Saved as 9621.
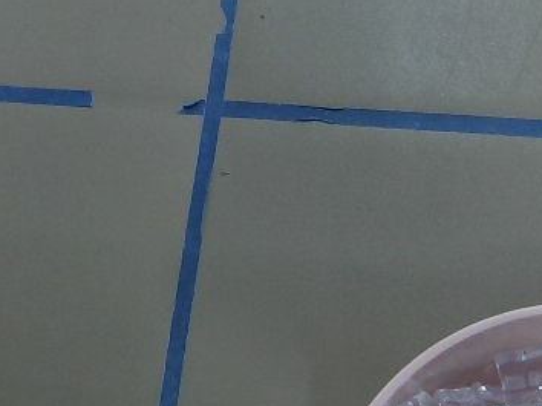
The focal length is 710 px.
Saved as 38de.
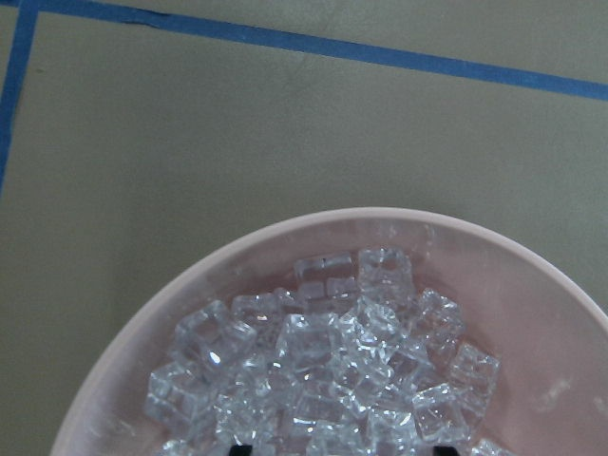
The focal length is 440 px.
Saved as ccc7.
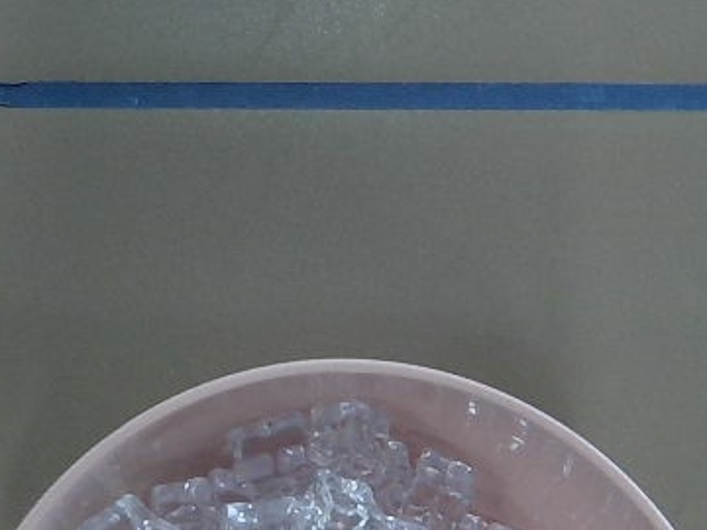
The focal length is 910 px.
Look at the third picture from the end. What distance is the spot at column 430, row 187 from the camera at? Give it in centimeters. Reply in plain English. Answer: Roughly 37.7 cm from the viewpoint.
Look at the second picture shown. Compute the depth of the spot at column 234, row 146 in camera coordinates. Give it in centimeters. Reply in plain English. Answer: Around 24.0 cm.
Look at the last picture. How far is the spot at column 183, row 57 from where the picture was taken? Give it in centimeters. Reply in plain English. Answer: 34.4 cm from the camera.
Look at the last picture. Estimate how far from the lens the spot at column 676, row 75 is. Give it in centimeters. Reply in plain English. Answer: It's roughly 36.0 cm from the lens.
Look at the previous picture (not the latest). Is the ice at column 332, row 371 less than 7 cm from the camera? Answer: no
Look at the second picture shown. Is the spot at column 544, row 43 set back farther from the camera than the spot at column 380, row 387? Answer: yes
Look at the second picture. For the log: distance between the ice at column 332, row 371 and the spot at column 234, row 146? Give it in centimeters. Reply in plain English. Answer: It comes to 12.9 cm.
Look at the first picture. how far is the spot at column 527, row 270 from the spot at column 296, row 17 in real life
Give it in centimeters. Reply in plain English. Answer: Roughly 19.1 cm.
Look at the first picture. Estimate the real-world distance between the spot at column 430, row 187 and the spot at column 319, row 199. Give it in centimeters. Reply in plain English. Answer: That's roughly 6.0 cm.
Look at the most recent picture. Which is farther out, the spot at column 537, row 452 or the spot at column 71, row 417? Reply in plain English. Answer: It's the spot at column 71, row 417.
